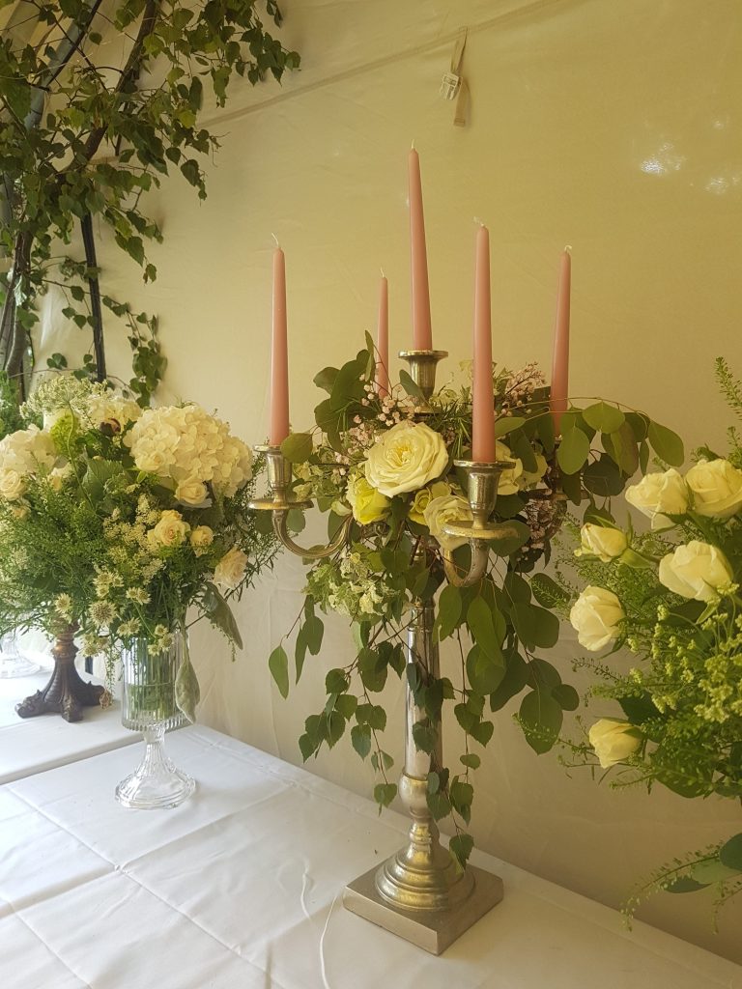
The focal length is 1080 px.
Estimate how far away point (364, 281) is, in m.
1.50
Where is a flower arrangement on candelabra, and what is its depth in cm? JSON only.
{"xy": [416, 565], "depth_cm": 111.2}
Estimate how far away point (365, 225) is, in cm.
149.4
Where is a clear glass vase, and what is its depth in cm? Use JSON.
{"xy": [154, 725], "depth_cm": 145.6}
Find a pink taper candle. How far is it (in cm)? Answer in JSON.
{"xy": [482, 357], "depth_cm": 97.8}
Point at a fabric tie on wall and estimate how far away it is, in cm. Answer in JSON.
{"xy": [457, 82], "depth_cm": 134.1}
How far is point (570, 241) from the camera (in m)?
1.27
